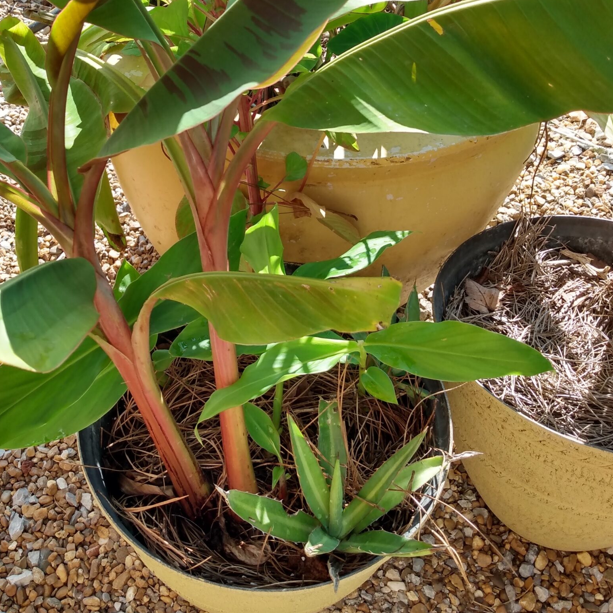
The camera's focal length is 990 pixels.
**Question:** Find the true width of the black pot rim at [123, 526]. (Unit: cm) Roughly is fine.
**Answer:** approx. 36 centimetres

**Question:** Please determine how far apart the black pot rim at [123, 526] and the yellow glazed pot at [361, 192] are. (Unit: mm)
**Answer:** approx. 424 millimetres

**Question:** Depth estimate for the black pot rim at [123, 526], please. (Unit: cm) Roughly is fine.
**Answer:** approx. 99 centimetres

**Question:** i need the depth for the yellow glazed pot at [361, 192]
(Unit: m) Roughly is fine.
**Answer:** approx. 1.07 metres

